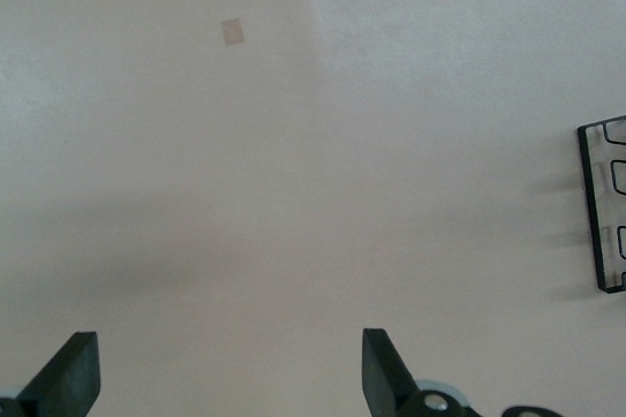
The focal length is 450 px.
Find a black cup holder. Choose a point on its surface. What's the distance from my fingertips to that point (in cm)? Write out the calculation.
Where the fingertips would meet: pixel (232, 338), depth ≈ 16.4 cm
Black cup holder: pixel (603, 205), depth ≈ 57.4 cm
Ahead = object depth - fingertip depth = 57.4 - 16.4 = 41.0 cm
Right of the fingertips ≈ 45.5 cm
Down from the fingertips ≈ -1.6 cm
Distance = √(ahead² + right² + down²) = √(41.0² + 45.5² + (-1.6)²) = 61.3 cm
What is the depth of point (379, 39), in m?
0.549
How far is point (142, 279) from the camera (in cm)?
58.9
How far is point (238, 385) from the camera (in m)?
0.609
